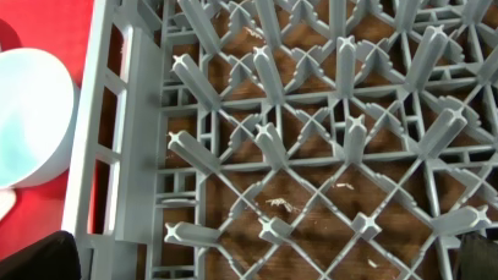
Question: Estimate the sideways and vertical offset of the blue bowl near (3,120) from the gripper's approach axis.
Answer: Left 24.1 centimeters; down 8.8 centimeters

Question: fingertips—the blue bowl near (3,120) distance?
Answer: 35.4 centimeters

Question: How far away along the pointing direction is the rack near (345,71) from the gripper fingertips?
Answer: 18.3 centimeters

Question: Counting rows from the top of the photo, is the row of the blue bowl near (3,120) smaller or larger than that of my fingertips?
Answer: Smaller

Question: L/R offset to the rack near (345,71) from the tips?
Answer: Right 5.1 centimeters

